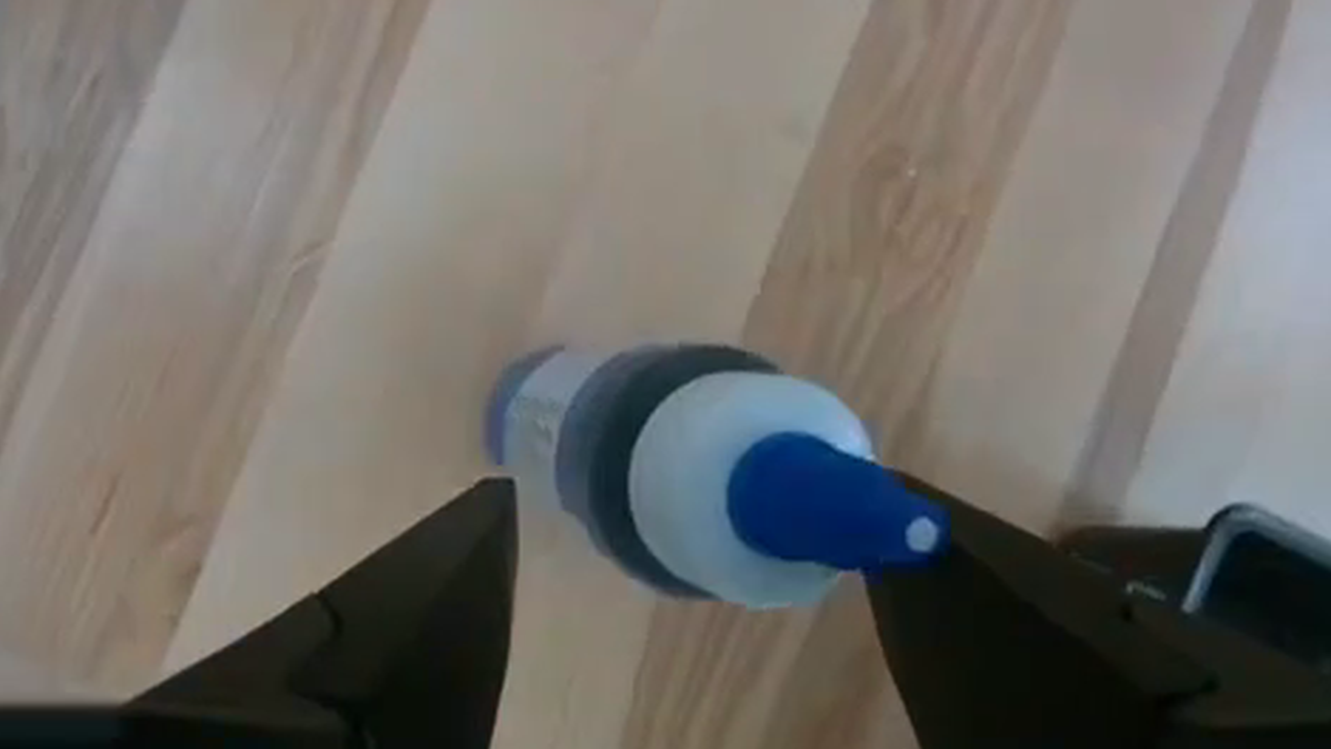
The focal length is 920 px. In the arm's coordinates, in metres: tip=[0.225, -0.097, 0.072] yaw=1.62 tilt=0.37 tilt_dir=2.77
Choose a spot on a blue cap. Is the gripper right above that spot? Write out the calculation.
Blue cap: at (810, 500)
Where the gripper would land: (701, 509)
Error right in the picture ≈ 0.004 m
Error up in the picture ≈ 0.005 m
Picture right, in the arm's axes = (cos(yaw), sin(yaw)) = (cos(1.62), sin(1.62)) = (-0.049, 0.999)
Picture up, in the arm's axes = (-sin(yaw), cos(yaw)) = (-0.999, -0.049)
Move = error right × picture right + error up × picture up = 0.004 × (-0.049, 0.999) + 0.005 × (-0.999, -0.049) = (-0.005, 0.004) m
Goal = tip + move = (0.225, -0.097) + (-0.005, 0.004) = (0.220, -0.093) m
Distance to move = √((-0.005)² + 0.004²) = 0.006 m
Lined up (within 0.02 m)? 0.006 < 0.02, so yes
